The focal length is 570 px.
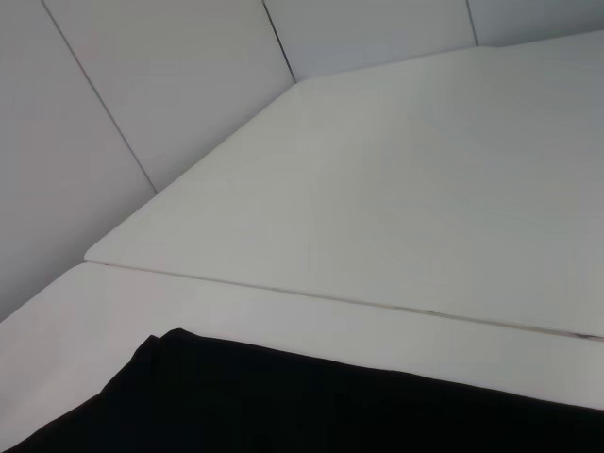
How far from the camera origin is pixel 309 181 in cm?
75.9

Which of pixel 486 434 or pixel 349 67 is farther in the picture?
pixel 349 67

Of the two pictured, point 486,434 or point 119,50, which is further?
point 119,50

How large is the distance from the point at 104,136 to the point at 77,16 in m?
0.18

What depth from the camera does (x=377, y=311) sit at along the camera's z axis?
48.1 cm

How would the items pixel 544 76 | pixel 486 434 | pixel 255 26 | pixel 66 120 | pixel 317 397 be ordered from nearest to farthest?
pixel 486 434, pixel 317 397, pixel 544 76, pixel 66 120, pixel 255 26

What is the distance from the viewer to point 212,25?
3.373ft

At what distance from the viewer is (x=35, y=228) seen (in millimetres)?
851

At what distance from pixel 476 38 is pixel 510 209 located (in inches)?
18.97

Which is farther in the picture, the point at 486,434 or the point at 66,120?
the point at 66,120

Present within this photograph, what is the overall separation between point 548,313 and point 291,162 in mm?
503

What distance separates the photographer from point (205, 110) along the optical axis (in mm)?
1043

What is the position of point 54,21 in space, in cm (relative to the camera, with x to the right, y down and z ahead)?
(-36.8, -30.0, 83.8)

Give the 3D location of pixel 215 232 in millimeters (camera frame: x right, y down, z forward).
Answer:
(-120, 6, 741)

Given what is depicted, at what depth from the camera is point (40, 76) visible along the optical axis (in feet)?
2.73

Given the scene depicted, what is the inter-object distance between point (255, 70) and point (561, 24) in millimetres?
544

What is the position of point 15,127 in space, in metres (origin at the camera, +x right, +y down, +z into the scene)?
(-0.413, -0.142, 0.816)

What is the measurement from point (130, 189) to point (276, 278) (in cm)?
46.4

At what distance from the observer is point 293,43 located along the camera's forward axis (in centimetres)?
112.3

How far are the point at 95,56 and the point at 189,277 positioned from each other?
433mm

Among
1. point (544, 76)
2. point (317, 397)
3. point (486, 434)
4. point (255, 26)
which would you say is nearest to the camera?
point (486, 434)

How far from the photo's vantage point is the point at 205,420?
450 millimetres

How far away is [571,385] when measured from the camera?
0.35 m
